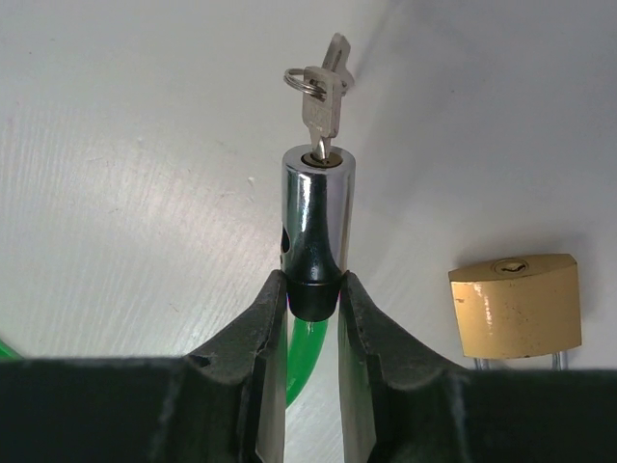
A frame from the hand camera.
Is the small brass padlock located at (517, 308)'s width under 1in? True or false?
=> false
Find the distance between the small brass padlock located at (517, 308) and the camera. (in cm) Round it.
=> 17
